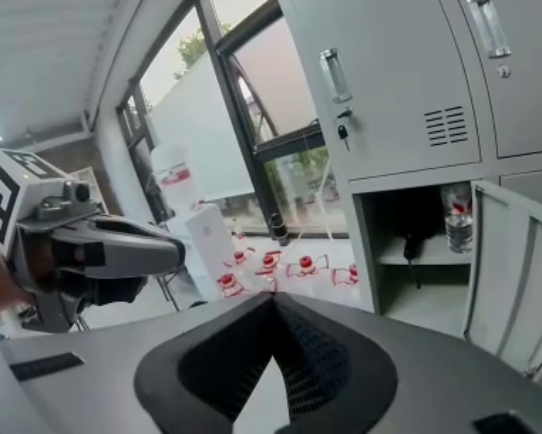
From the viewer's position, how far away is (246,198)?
1.849 metres

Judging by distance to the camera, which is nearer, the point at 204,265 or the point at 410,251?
the point at 410,251

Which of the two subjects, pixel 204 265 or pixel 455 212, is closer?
pixel 455 212

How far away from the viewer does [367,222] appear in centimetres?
52.1

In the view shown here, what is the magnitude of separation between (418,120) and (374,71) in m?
0.122

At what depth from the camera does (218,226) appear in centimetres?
143.7

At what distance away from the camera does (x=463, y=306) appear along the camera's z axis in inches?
19.63

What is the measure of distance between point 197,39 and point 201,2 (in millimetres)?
322

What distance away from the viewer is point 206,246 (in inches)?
54.44

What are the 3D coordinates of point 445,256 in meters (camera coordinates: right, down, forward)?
(0.433, 0.114, 0.448)

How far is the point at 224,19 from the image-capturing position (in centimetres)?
119.8

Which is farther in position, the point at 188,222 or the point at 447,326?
the point at 188,222

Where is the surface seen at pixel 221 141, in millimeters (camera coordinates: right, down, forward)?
(-434, -639, 1745)

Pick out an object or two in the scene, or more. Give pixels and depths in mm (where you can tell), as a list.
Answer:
- clear bottle [457,215]
- umbrella [411,232]: 532 mm

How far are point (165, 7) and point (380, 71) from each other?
214.4 centimetres

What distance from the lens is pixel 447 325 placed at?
1.596ft

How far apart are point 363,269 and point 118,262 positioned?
0.537 m

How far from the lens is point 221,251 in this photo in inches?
56.79
